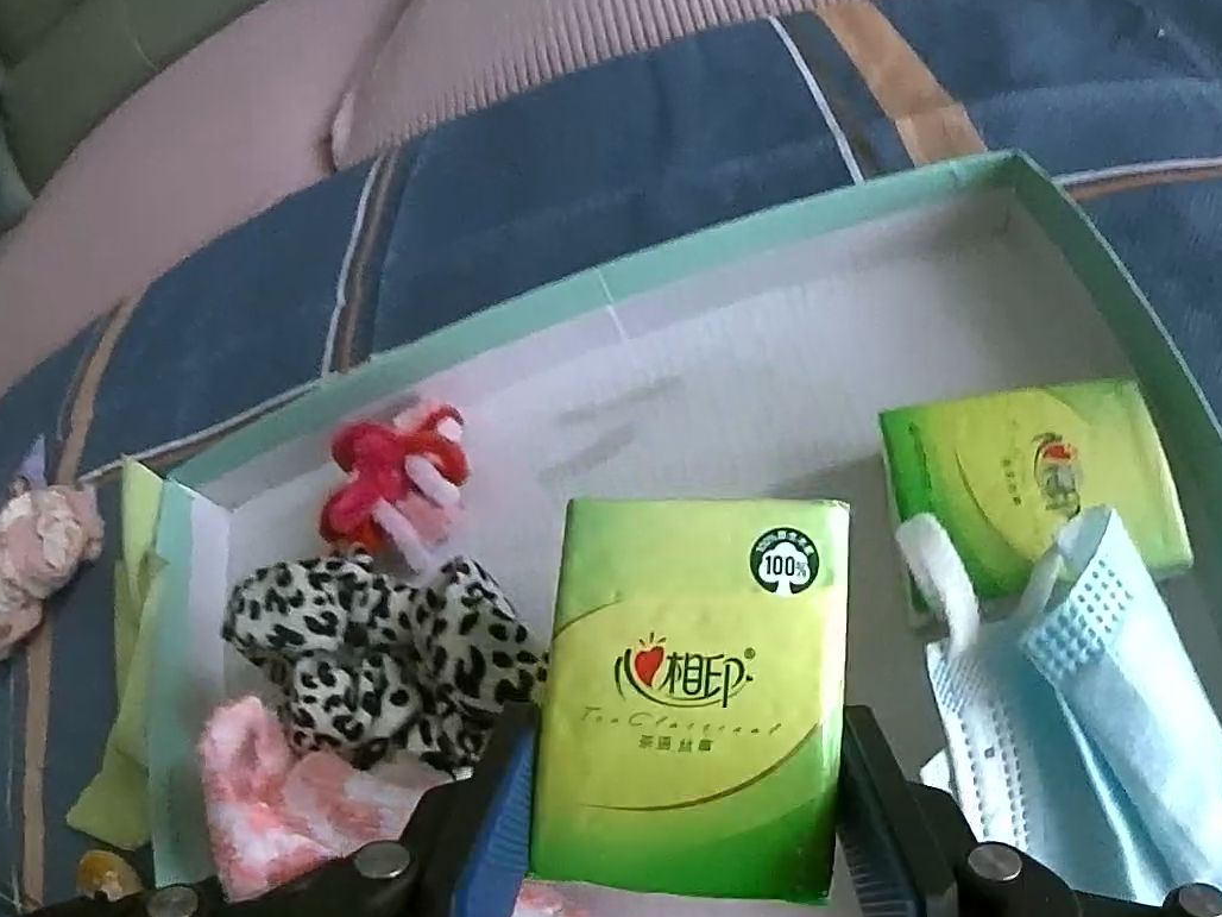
1. how wide would u say the green tissue pack seen at [695, 670] is
A rough figure will do.
About 46 millimetres.
2. What is the distance between the camera and the light blue face mask seen at [1091, 757]? A rough figure will do.
About 108 millimetres.
3. Compute the depth of the green tissue pack seen at [695, 670] in camera coordinates. A rough figure will do.
About 112 millimetres.
